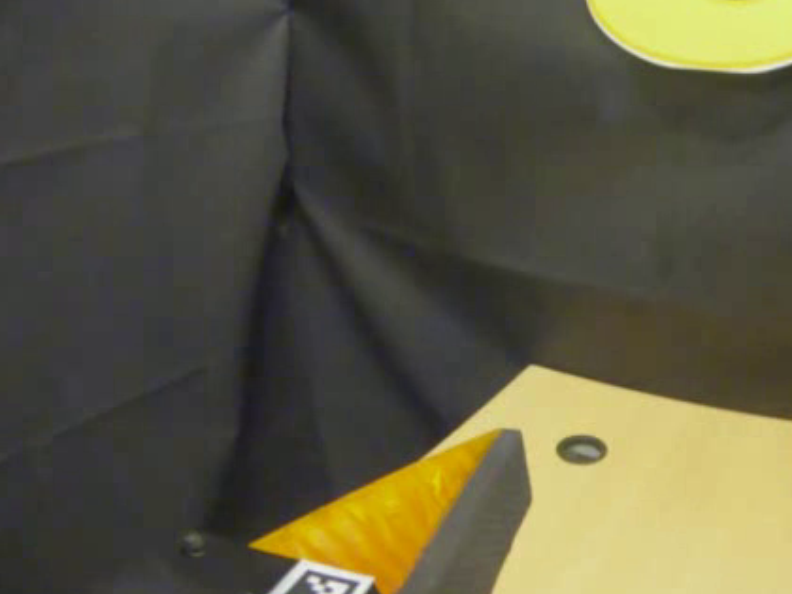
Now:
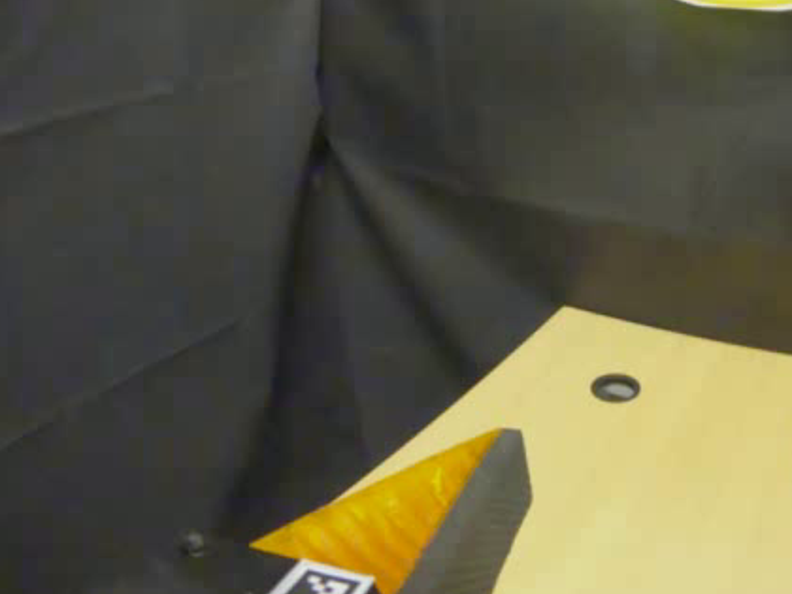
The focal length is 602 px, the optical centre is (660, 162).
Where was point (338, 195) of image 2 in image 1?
[304, 248]
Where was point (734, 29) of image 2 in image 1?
[705, 89]
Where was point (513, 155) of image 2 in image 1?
[479, 212]
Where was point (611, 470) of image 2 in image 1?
[581, 528]
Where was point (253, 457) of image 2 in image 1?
[221, 503]
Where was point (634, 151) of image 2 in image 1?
[601, 212]
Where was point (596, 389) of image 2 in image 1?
[563, 450]
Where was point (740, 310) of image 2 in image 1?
[709, 373]
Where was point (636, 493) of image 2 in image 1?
[602, 559]
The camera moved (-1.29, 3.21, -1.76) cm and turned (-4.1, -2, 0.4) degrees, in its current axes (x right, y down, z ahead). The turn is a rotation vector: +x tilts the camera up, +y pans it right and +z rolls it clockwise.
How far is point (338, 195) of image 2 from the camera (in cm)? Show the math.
Match in image 1: (304, 248)
Lens distortion: too large to triangulate
Depth by eye: about 89.6 cm
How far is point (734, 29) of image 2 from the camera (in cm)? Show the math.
Match in image 1: (705, 89)
Lens distortion: too large to triangulate
Depth by eye: about 66.2 cm
